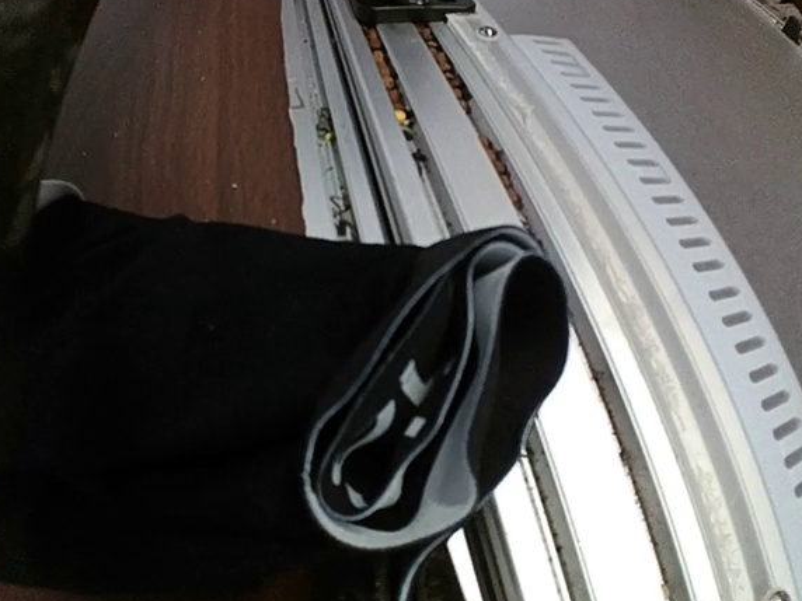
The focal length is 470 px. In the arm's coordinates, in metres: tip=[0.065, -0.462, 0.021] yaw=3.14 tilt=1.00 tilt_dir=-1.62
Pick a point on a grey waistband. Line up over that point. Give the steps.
Grey waistband: at (415, 420)
Going straight down, the gripper lands at: (401, 550)
Offset right in the picture ≈ 0.001 m
Offset up in the picture ≈ 0.025 m
Picture right, in the arm's axes = (cos(yaw), sin(yaw)) = (cos(3.14), sin(3.14)) = (-1.000, 0.002)
Picture up, in the arm's axes = (-sin(yaw), cos(yaw)) = (-0.002, -1.000)
Move = offset right × picture right + offset up × picture up = 0.001 × (-1.000, 0.002) + 0.025 × (-0.002, -1.000) = (-0.001, -0.025) m
Goal = tip + move = (0.065, -0.462) + (-0.001, -0.025) = (0.064, -0.487) m
Length of the move = √((-0.001)² + (-0.025)²) = 0.025 m
Lined up before moving (within 0.02 m)? 0.025 ≥ 0.02, so no
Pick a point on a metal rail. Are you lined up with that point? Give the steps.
Metal rail: at (612, 238)
Going straight down, the gripper lands at: (401, 550)
Offset right in the picture ≈ 0.075 m
Offset up in the picture ≈ 0.099 m
Picture right, in the arm's axes = (cos(yaw), sin(yaw)) = (cos(3.14), sin(3.14)) = (-1.000, 0.002)
Picture up, in the arm's axes = (-sin(yaw), cos(yaw)) = (-0.002, -1.000)
Move = offset right × picture right + offset up × picture up = 0.075 × (-1.000, 0.002) + 0.099 × (-0.002, -1.000) = (-0.075, -0.099) m
Goal = tip + move = (0.065, -0.462) + (-0.075, -0.099) = (-0.010, -0.561) m
Length of the move = √((-0.075)² + (-0.099)²) = 0.124 m
Lined up (within 0.02 m)? 0.124 ≥ 0.02, so no
